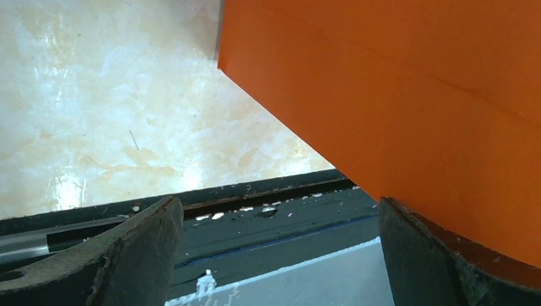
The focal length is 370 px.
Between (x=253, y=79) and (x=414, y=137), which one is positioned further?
(x=253, y=79)

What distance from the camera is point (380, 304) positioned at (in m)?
0.747

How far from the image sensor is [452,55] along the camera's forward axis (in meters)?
0.115

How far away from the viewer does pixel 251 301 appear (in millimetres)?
494

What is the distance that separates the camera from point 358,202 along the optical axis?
1.613ft

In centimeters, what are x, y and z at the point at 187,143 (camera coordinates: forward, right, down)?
(31.0, -6.9, -0.8)

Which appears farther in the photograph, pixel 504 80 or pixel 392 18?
pixel 392 18

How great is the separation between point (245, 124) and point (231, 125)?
1.3 centimetres

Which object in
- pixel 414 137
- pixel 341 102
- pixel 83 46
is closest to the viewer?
pixel 414 137

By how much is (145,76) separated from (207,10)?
6.2 cm

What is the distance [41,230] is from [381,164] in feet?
0.907

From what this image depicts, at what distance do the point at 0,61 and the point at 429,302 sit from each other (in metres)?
0.249

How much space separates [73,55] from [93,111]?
4.1 cm

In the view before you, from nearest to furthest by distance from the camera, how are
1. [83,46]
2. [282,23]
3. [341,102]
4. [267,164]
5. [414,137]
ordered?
[414,137] → [341,102] → [282,23] → [83,46] → [267,164]

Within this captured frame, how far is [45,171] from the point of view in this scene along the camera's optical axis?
0.873 ft

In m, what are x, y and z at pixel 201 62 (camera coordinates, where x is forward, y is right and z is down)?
(0.276, -0.051, -0.067)

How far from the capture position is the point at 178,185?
1.088 ft

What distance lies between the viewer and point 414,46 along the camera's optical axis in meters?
0.126

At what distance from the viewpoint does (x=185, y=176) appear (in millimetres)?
330

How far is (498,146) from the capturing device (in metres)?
0.106

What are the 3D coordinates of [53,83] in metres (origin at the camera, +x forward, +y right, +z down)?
(0.236, -0.137, -0.044)

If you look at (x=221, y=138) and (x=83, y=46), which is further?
(x=221, y=138)

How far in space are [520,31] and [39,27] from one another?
235mm
